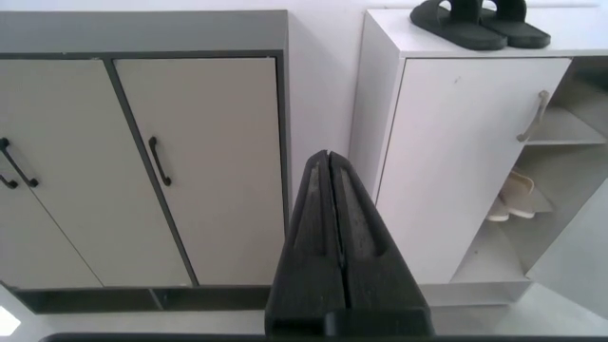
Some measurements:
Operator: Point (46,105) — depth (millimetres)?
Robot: 545 mm.
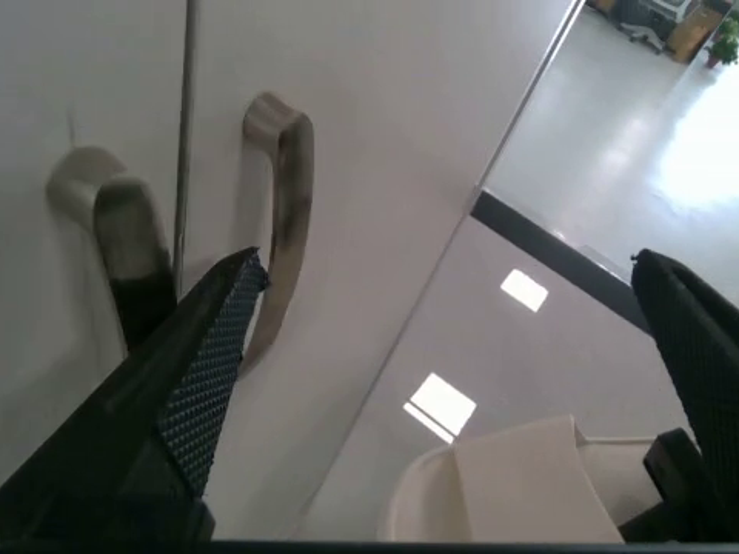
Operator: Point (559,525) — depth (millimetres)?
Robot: 250 mm.
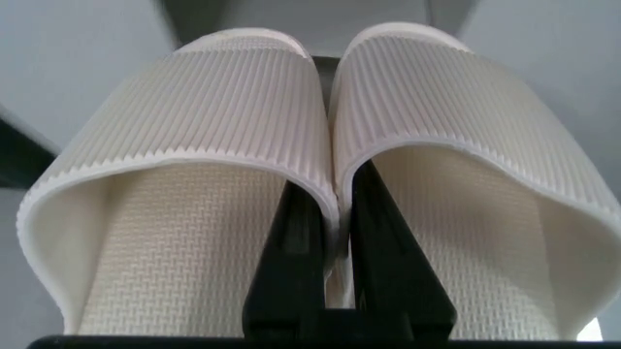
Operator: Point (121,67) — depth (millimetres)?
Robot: 310 mm.
